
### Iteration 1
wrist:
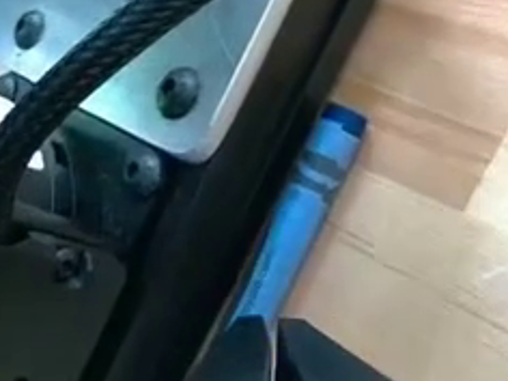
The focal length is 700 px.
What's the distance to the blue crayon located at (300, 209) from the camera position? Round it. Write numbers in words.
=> twelve centimetres
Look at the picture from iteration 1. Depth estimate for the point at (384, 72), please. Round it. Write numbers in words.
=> thirteen centimetres

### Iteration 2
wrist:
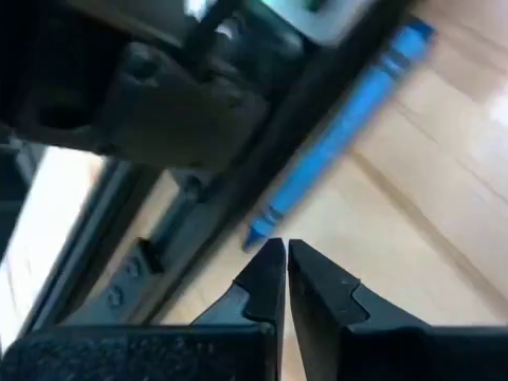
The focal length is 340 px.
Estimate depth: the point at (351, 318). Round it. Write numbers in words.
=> six centimetres
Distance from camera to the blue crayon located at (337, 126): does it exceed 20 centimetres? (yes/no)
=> no
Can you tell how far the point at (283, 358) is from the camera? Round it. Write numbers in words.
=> twelve centimetres
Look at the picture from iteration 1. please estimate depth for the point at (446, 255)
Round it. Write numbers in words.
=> eleven centimetres
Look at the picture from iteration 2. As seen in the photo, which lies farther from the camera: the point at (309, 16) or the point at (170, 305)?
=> the point at (170, 305)
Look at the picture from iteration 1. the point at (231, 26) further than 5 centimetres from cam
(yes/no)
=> yes
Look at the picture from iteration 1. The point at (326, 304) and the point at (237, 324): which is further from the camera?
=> the point at (326, 304)
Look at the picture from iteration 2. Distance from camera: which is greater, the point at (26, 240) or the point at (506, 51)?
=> the point at (26, 240)
